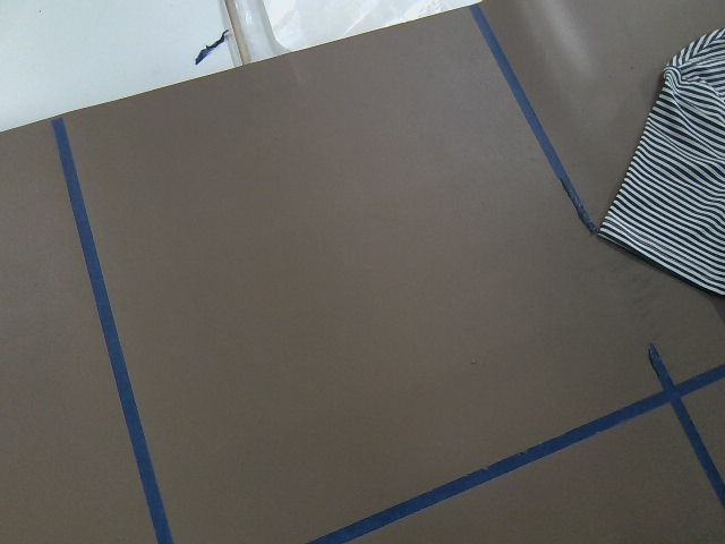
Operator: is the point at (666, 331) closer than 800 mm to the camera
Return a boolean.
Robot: true
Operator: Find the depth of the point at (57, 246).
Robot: about 426 mm
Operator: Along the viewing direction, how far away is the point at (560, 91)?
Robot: about 499 mm
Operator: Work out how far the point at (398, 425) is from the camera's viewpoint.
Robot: about 405 mm
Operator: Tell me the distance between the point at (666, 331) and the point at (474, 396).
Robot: about 175 mm
